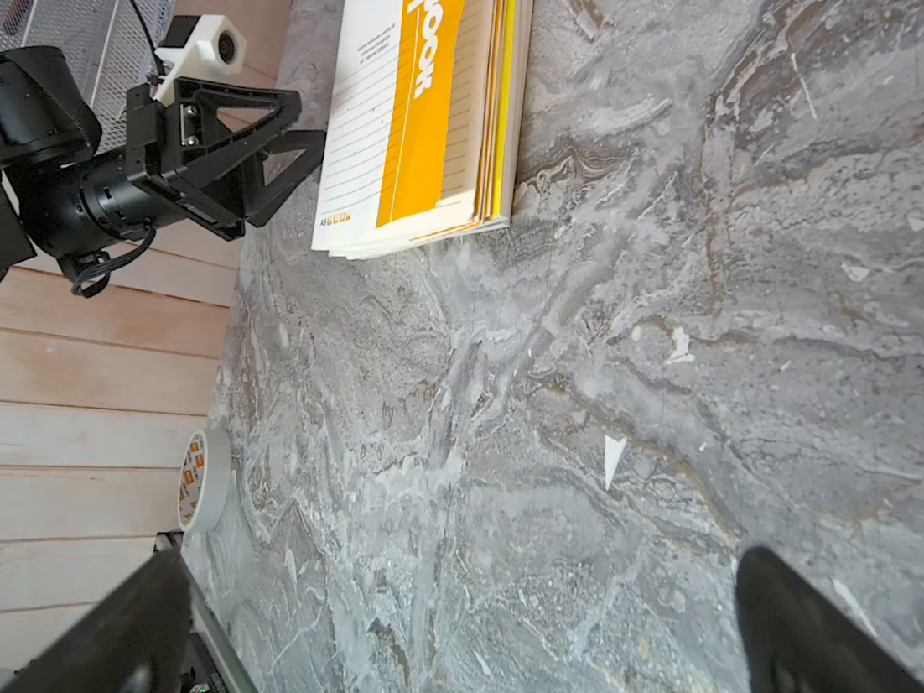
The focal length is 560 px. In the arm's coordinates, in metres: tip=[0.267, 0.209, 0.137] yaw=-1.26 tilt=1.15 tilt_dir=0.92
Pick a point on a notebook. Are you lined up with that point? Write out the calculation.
Notebook: at (407, 63)
Spot straight below the gripper: (803, 552)
Offset right in the image ≈ -0.163 m
Offset up in the image ≈ 0.251 m
Image right, in the arm's axes = (cos(yaw), sin(yaw)) = (cos(-1.26), sin(-1.26)) = (0.306, -0.952)
Image up, in the arm's axes = (-sin(yaw), cos(yaw)) = (0.952, 0.306)
Move = offset right * image right + offset up * image up = -0.163 * (0.306, -0.952) + 0.251 * (0.952, 0.306) = (0.189, 0.232) m
Target = tip + move = (0.267, 0.209) + (0.189, 0.232) = (0.456, 0.441) m
Distance to move = sqrt(0.189^2 + 0.232^2) = 0.299 m
Lined up (within 0.02 m)? 0.299 >= 0.02, so no
